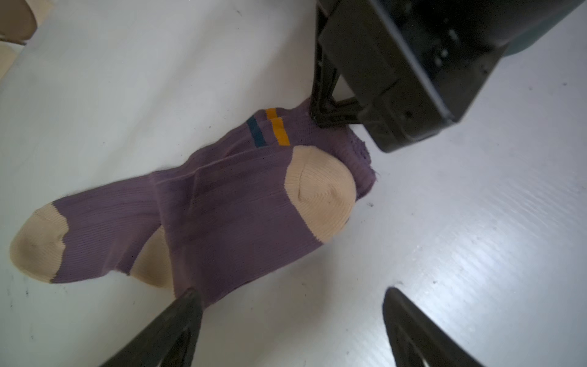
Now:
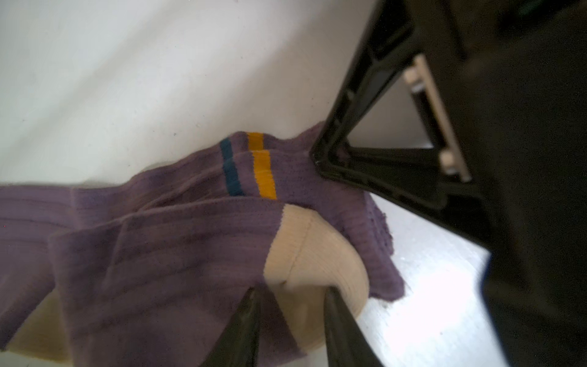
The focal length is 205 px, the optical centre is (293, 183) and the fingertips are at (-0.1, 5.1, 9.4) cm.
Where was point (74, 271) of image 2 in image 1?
[171, 203]
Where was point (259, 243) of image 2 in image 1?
[279, 172]
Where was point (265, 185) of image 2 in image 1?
[281, 138]
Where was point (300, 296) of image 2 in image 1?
[311, 201]
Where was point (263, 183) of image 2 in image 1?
[280, 137]
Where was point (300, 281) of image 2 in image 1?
[309, 191]
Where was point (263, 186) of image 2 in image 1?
[280, 139]
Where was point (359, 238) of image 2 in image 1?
[346, 157]
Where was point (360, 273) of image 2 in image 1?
[348, 176]
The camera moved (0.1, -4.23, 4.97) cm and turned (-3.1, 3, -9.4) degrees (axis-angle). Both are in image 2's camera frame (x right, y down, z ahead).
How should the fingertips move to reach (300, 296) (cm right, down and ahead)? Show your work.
Match in image 1: (311, 201)
Lens distortion: small
With the camera's turn undone = (311, 201) rotated by (3.1, -3, 9.4) degrees = (298, 192)
Parallax in y = 192 − 296 = -104 px
Pixels from centre = 192 − 183 = 9 px
Depth = (focal length × move down − pixels from centre × move ahead) / parallax = (205 × (-4.23) − 9 × 4.97) / (-104) = (-867.15 − 44.73) / (-104) = -911.88 / (-104) = 8.8 cm
Right of the camera ≈ 0.3 cm
Down from the camera ≈ 4.5 cm
Offset = (right, down, depth) − fingertips = (0.3, 4.5, 8.8) − (-0.1, 5.1, 9.4) = (0.4, -0.6, -0.6) cm
Between the fingers? yes
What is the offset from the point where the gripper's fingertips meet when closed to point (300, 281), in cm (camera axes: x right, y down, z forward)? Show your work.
Match in image 1: (309, 191)
Lens distortion: small
With the camera's turn undone = (309, 191) rotated by (3.1, -3, 9.4) degrees = (298, 182)
Parallax in y = 182 − 281 = -99 px
Pixels from centre = 182 − 183 = -1 px
Depth = (focal length × move down − pixels from centre × move ahead) / parallax = (205 × (-4.23) − (-1) × 4.97) / (-99) = (-867.15 − (-4.97)) / (-99) = -862.18 / (-99) = 8.7 cm
Right of the camera ≈ 0.3 cm
Down from the camera ≈ 3.9 cm
Offset = (right, down, depth) − fingertips = (0.3, 3.9, 8.7) − (-0.1, 5.1, 9.4) = (0.4, -1.2, -0.7) cm
Between the fingers? maybe
